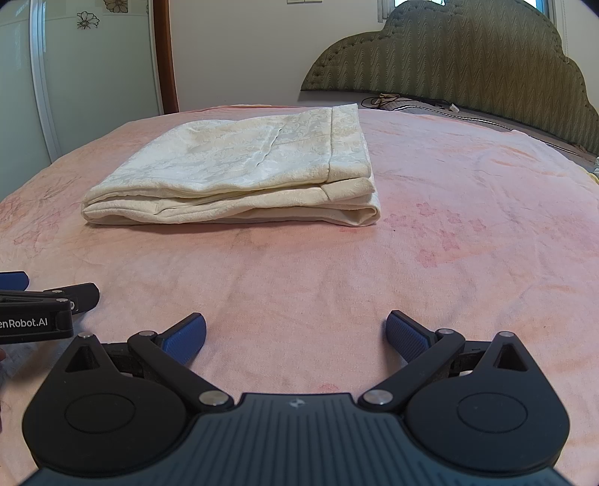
> Which one is more distant from the lens: pixel (314, 165) or pixel (102, 355)?
Pixel (314, 165).
> depth of pixel (477, 147)
I need it in m.
0.419m.
> I'd like to know which is nearer the camera: pixel (192, 364) or pixel (294, 242).
Pixel (192, 364).
> Estimate the true distance between pixel (294, 37) and pixel (386, 220). I need it in m.
1.320m.
> What's the camera's distance to pixel (386, 220) (m)?
0.228m.
> the depth at pixel (294, 37) (m)?
1.068m.
> Taking depth into account, what's the distance between pixel (294, 242) and pixel (477, 147) (m)?
0.439m.
> What's the spatial distance between pixel (102, 355) and pixel (192, 364) (m)?
0.069m.
